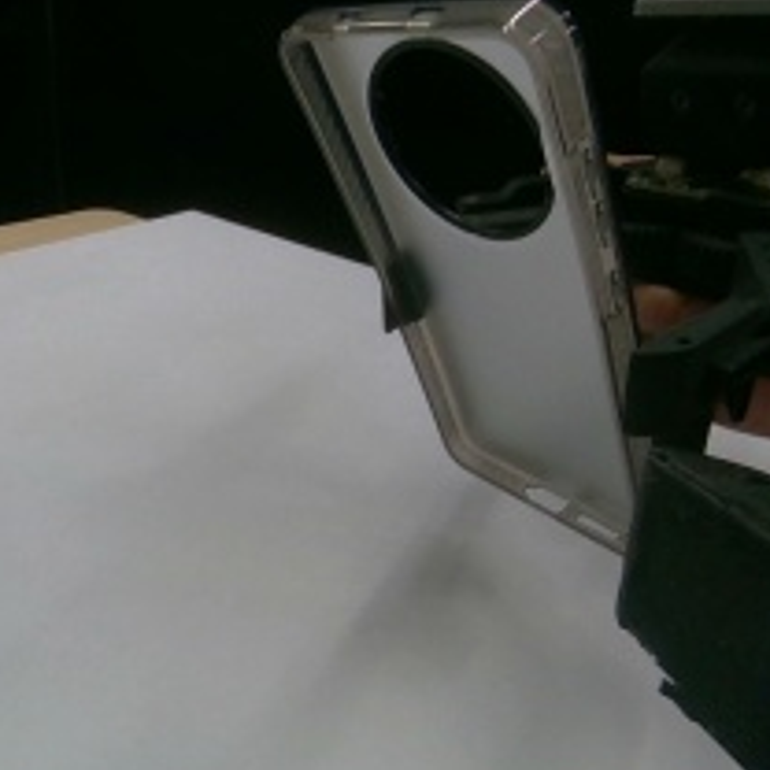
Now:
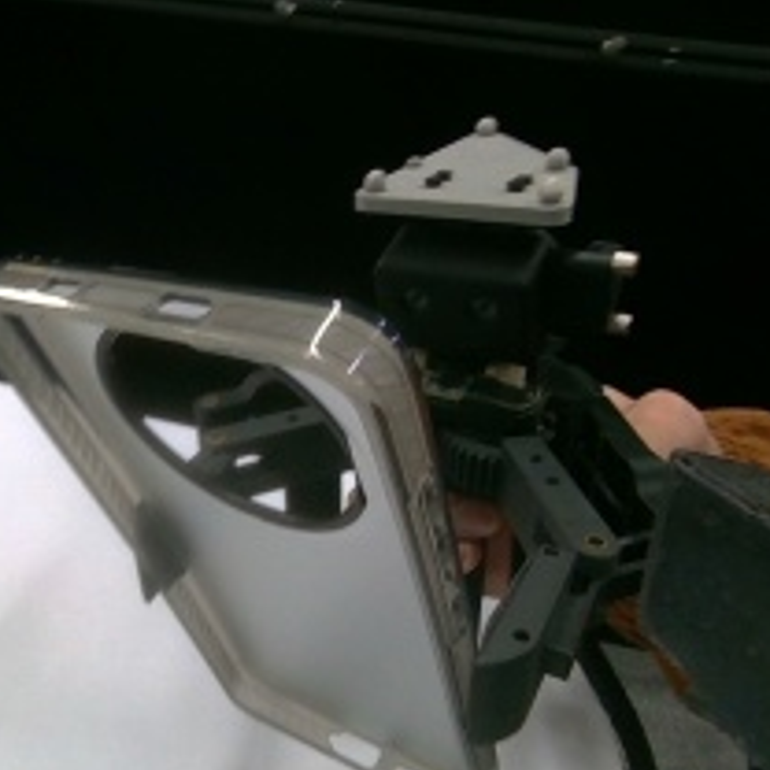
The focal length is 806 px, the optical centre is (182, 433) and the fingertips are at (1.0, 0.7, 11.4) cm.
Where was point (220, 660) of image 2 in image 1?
[444, 418]
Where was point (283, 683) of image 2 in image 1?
[495, 444]
